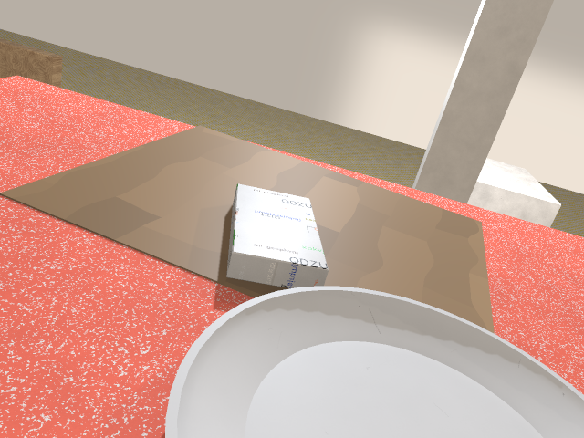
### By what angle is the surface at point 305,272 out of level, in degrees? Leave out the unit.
90

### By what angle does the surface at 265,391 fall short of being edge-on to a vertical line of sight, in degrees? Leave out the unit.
90

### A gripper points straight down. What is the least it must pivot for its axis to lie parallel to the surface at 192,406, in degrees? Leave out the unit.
59

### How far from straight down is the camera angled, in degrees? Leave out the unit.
66

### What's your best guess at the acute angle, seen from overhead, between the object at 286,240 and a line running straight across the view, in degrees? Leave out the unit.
86

